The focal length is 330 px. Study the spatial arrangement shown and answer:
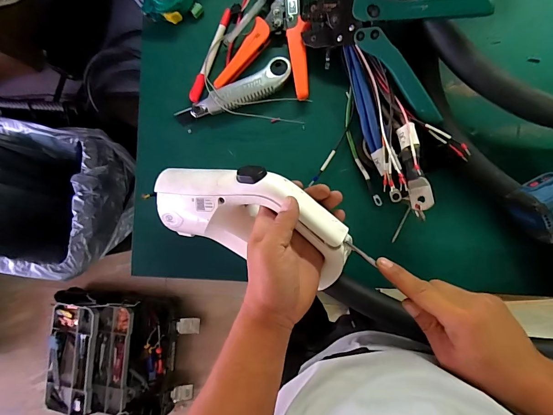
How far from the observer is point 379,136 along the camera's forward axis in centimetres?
40.5

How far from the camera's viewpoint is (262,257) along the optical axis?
0.29 m

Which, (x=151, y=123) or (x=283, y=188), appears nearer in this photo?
(x=283, y=188)

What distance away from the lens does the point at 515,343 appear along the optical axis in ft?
0.90

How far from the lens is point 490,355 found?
26.3cm

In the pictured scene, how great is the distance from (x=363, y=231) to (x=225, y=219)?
7.32 inches

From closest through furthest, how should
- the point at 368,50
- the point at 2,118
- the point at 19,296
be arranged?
1. the point at 368,50
2. the point at 2,118
3. the point at 19,296

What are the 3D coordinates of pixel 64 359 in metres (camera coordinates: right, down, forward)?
(-0.767, 0.546, 1.199)

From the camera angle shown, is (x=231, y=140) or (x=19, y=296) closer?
(x=231, y=140)

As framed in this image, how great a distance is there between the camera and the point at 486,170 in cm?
39.0

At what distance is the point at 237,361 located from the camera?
0.28 metres

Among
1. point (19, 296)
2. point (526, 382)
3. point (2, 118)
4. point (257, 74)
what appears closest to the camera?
point (526, 382)

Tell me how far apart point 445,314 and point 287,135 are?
29.1cm

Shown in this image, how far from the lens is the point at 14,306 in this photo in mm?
1425

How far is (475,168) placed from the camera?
394 millimetres

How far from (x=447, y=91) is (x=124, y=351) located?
1.28m

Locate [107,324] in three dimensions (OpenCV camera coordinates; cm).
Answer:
(-63.5, 43.8, 124.8)

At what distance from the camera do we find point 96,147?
0.85 meters

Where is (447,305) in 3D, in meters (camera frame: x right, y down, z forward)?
(0.145, 0.083, 0.282)

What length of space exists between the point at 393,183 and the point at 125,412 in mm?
1355

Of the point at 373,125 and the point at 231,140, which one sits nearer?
the point at 373,125

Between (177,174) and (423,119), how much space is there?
298 millimetres
